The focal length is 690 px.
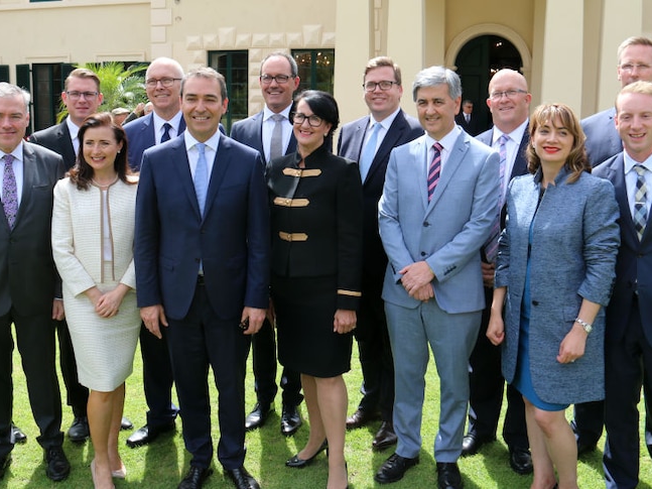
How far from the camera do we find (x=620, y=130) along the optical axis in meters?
3.50

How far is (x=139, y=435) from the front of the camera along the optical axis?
177 inches

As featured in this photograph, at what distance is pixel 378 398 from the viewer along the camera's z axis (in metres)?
4.84

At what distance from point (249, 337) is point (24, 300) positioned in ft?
4.24

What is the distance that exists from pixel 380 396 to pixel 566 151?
7.09 feet

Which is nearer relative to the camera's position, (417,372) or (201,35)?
(417,372)

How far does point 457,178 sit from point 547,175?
477 millimetres

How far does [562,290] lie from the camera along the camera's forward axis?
3421mm

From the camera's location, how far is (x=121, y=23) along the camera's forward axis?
17672mm

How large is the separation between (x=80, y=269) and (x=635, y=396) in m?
3.02

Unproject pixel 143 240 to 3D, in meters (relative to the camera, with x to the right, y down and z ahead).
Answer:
(-0.98, -0.02, 3.65)

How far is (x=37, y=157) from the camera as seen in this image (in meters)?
3.93

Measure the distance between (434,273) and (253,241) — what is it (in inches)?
39.0

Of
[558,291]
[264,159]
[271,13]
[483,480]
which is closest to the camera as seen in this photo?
[558,291]

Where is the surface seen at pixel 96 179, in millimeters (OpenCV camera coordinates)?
(-1284, -360, 3794)

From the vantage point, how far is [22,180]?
3.84m

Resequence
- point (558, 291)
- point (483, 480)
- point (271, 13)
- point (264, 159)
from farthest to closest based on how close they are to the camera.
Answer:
point (271, 13) > point (264, 159) > point (483, 480) > point (558, 291)

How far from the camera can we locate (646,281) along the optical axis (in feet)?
11.2

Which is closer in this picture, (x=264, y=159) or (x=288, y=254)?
(x=288, y=254)

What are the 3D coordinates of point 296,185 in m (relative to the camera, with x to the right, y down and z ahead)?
(-0.16, -0.33, 3.77)

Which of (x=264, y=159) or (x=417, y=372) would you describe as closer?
(x=417, y=372)

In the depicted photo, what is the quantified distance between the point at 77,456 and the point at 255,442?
1.14 m

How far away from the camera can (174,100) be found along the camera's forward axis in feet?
16.6
